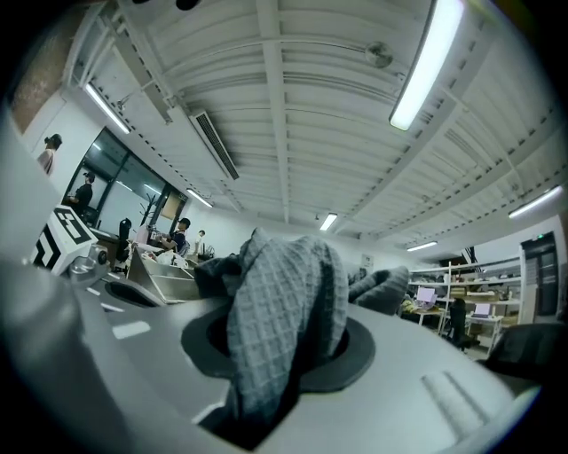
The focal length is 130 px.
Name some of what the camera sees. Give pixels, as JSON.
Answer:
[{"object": "waffle-knit cloth", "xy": [282, 310]}]

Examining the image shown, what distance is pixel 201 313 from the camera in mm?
57

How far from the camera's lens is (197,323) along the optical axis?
0.050m

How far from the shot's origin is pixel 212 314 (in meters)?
0.057
